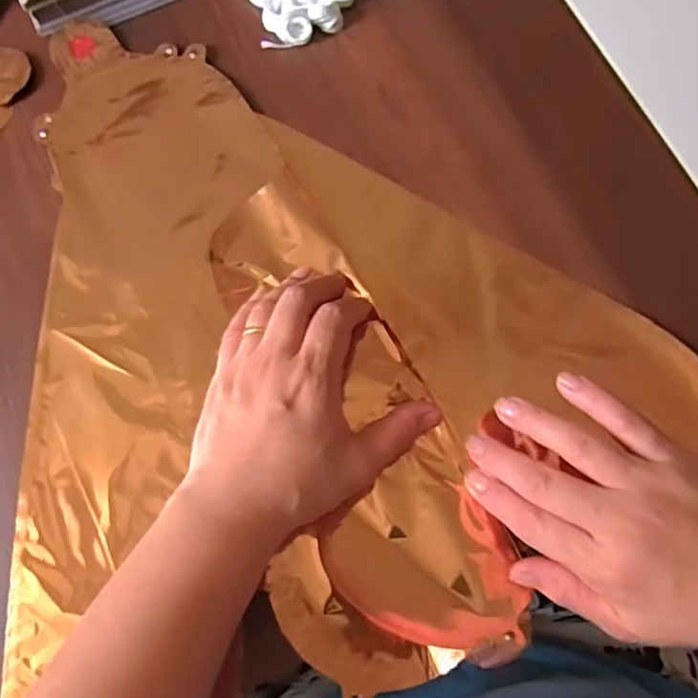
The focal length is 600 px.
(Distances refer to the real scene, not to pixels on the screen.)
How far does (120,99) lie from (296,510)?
284mm

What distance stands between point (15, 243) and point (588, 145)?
353 millimetres

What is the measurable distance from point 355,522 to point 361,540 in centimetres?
1.1

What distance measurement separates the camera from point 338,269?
0.352m

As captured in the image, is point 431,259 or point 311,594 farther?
point 431,259

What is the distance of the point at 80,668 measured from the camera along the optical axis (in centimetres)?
21.7

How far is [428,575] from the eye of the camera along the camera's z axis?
294 millimetres

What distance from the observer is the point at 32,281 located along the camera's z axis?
0.353 meters

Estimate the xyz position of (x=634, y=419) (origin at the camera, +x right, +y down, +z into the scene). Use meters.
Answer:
(0.130, 0.033, 0.271)

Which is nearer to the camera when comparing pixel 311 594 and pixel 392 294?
pixel 311 594

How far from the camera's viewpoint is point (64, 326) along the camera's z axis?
1.113 ft

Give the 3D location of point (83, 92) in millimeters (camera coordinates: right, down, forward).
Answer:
(-168, -160, 392)

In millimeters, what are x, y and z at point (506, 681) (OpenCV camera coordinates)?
(110, 233, 397)

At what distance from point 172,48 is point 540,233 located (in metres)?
0.263

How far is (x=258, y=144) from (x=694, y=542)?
317mm

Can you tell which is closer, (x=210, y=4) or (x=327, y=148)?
(x=327, y=148)

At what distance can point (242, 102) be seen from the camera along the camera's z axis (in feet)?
1.273

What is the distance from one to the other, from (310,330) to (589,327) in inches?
6.44

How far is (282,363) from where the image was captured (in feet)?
0.939

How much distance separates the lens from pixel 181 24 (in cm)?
41.2

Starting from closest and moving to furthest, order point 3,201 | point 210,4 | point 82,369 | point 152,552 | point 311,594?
point 152,552 < point 311,594 < point 82,369 < point 3,201 < point 210,4

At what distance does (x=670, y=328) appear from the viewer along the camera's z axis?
345 mm

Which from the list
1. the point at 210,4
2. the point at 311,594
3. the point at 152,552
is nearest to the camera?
the point at 152,552
